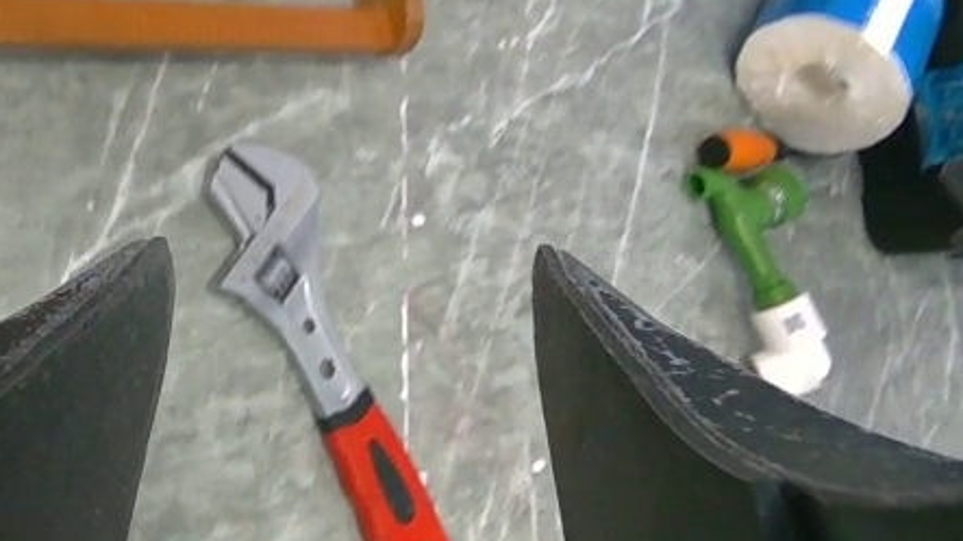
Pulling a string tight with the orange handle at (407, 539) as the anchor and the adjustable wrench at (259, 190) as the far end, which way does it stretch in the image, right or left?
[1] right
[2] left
2

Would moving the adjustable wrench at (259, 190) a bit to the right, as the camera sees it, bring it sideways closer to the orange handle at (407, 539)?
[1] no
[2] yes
2

